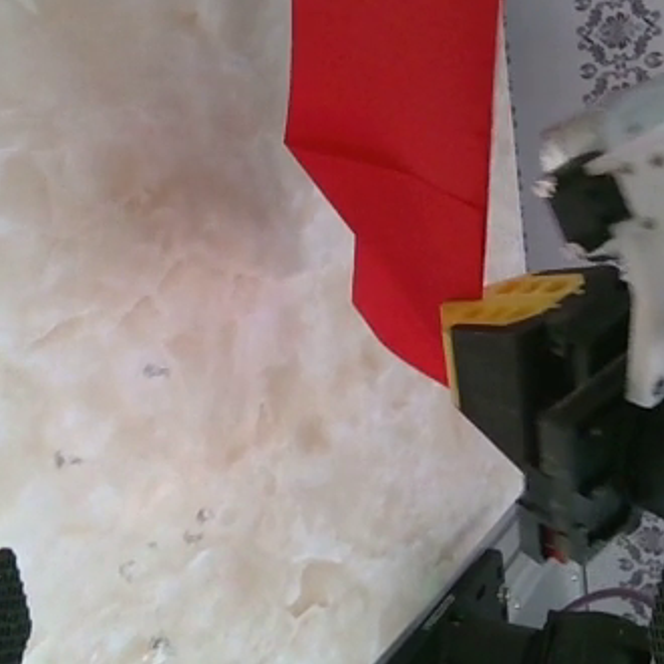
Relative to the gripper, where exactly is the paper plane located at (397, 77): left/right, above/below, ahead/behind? 20 millimeters right / 22 millimeters up / 211 millimeters forward.
